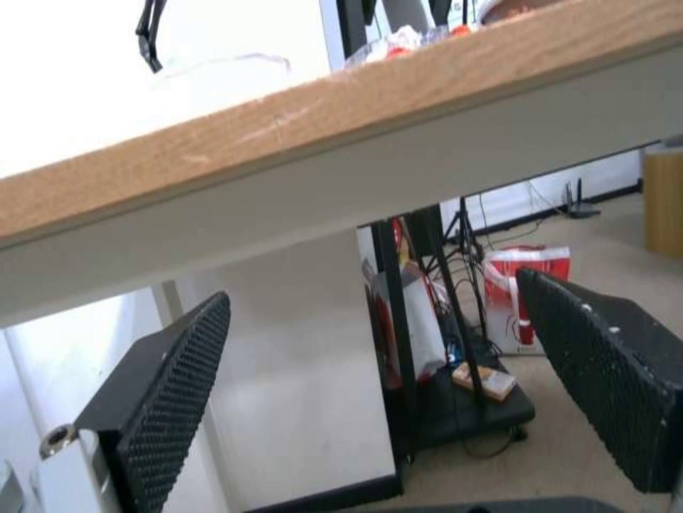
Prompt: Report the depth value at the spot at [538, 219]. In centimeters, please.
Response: 291.9

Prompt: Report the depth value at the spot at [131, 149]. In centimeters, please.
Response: 16.4

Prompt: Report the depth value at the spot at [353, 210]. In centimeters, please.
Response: 25.1

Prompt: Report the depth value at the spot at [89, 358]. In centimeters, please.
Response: 87.8

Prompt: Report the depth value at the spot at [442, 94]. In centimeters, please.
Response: 15.7

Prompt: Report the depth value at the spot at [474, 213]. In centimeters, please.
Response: 288.5

